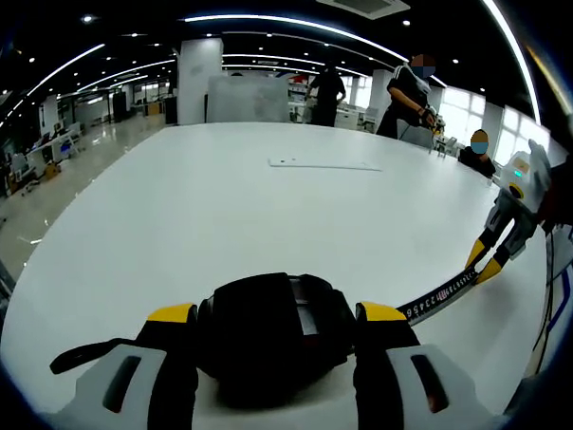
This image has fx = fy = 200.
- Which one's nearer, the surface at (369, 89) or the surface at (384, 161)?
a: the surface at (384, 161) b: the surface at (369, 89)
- a
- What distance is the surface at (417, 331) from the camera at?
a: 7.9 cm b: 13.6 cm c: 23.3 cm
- b
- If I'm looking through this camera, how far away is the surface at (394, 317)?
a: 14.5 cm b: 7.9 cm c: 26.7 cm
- b
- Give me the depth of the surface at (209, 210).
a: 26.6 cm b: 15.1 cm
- a
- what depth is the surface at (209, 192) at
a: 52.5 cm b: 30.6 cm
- b
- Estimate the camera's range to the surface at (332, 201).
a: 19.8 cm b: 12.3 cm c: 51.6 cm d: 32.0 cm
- d
